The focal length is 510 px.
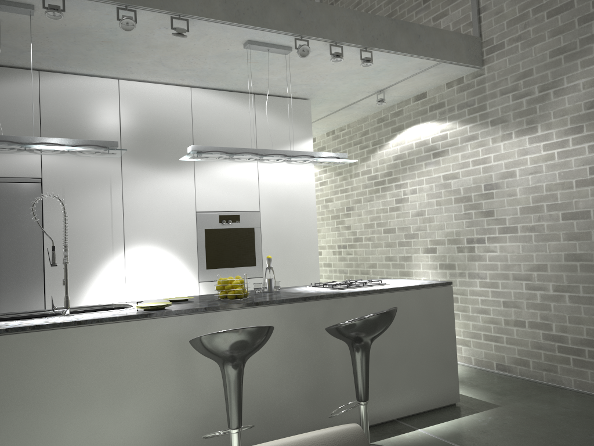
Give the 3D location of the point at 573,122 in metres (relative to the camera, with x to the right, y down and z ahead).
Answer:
(2.30, -0.84, 4.28)

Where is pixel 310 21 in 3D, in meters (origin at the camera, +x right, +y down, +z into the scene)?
(0.11, -1.62, 4.14)

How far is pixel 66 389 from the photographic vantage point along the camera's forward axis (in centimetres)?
276

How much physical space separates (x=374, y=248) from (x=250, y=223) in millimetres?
1994

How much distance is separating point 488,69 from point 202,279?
11.4ft

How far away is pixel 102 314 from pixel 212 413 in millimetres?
892

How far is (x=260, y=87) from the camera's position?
212 inches

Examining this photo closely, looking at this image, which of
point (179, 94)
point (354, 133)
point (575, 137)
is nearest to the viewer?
point (575, 137)

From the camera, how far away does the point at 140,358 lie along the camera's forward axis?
9.69 feet

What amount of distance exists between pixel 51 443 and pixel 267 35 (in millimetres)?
3153

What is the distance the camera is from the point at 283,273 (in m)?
5.56

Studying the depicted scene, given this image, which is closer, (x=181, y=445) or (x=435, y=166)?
(x=181, y=445)

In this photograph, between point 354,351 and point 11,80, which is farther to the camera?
point 11,80

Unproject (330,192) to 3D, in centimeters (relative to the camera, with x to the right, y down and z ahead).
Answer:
(49, -45, 758)

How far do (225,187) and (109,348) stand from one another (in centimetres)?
267

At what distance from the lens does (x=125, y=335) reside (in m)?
2.92

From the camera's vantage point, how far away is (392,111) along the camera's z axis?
631 cm

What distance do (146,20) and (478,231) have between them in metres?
3.61

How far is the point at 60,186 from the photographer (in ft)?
14.9

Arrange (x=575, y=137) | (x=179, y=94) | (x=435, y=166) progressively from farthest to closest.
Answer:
(x=435, y=166) > (x=179, y=94) > (x=575, y=137)

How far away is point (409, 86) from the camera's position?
220 inches

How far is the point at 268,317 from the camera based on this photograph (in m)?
3.36

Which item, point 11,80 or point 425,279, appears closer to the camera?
point 11,80
